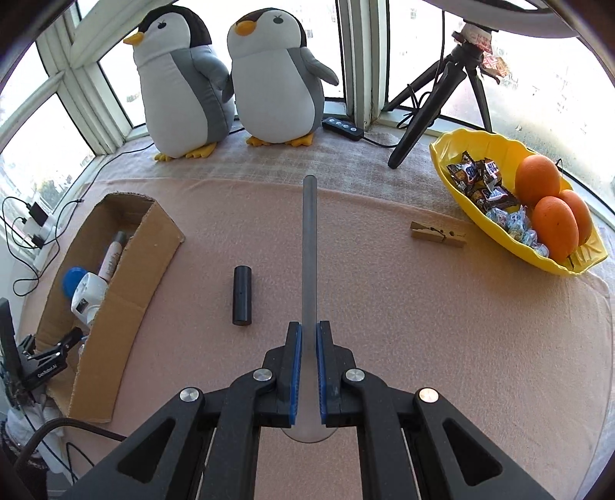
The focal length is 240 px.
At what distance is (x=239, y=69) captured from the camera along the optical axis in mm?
223

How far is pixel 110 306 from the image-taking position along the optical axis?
0.163m

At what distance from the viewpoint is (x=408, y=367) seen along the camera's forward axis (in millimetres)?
165

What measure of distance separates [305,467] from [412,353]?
12.6 centimetres

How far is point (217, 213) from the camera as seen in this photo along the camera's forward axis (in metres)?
0.267

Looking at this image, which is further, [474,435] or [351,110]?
[351,110]

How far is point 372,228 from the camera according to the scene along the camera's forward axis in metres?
0.229

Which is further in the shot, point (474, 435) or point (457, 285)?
point (457, 285)

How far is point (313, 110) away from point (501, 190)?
0.869 ft

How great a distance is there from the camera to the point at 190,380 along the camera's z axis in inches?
7.03

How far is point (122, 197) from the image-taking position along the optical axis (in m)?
0.232

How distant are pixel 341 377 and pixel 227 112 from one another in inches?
15.89

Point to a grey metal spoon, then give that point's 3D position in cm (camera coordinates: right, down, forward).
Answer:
(309, 246), at (0.1, -1.2, 14.3)

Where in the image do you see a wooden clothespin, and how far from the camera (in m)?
[437, 235], 0.204 m

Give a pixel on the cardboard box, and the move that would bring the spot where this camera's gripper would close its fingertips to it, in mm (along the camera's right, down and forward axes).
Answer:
(133, 265), offset (-171, -37, 56)

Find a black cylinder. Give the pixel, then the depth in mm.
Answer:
(242, 295), 198 mm

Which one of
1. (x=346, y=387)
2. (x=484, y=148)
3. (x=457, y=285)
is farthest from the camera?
(x=484, y=148)

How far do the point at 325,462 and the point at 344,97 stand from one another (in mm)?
478

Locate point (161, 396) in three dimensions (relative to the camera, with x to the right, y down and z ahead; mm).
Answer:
(-142, 125, 172)

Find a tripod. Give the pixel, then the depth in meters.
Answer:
[442, 89], 0.174 meters

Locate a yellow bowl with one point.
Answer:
(511, 204)

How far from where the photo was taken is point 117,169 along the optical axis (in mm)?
416

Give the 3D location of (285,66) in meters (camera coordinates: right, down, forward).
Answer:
(-0.028, -0.242, 0.211)
